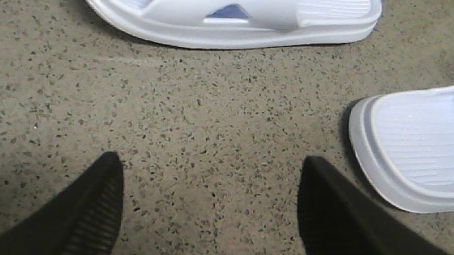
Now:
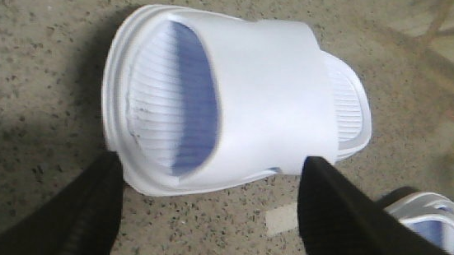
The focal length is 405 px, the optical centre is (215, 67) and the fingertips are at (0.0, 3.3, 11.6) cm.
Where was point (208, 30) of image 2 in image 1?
out of view
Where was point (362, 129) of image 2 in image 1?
[370, 10]
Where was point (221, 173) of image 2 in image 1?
[177, 3]
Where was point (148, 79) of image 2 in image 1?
out of view
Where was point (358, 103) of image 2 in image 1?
out of view
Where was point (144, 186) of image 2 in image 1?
[114, 16]
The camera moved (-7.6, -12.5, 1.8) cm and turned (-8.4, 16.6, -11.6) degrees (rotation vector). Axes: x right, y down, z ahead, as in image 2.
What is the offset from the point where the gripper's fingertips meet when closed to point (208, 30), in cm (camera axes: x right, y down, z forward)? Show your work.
In image 1: out of view, so can't triangulate
Estimated depth: about 20.1 cm
Right of the camera = (x - centre x) * depth / focal length = (208 - 215) * 20.1 / 405 = -0.3 cm
Down from the camera = (y - centre y) * depth / focal length = (30 - 67) * 20.1 / 405 = -1.8 cm
Offset = (right, down, depth) - fingertips = (-0.3, -1.8, 20.1) - (0.0, 3.3, 11.6) = (-0.3, -5.1, 8.5) cm
Would closing now pinch that exact spot? no
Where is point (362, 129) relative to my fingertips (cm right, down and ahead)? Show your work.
In image 1: (370, 10)
Lens distortion: small
Without the rotation = (370, 10) rotated by (8.4, -16.6, 11.6) degrees = (262, -26)
Shift in y = -26 - 129 = -155 px
Pixels from centre = -26 - 67 = -93 px
Depth = (focal length * move down - pixels from centre * move ahead) / shift = (405 * (-12.5) - (-93) * 1.8) / (-155) = (-5062.5 - (-167.4)) / (-155) = -4895.1 / (-155) = 31.6 cm
Right of the camera = (x - centre x) * depth / focal length = (362 - 215) * 31.6 / 405 = 11.5 cm
Down from the camera = (y - centre y) * depth / focal length = (129 - 67) * 31.6 / 405 = 4.8 cm
Offset = (right, down, depth) - fingertips = (11.5, 4.8, 31.6) - (0.0, 3.3, 11.6) = (11.5, 1.5, 20.0) cm
Would closing now pinch that exact spot? no
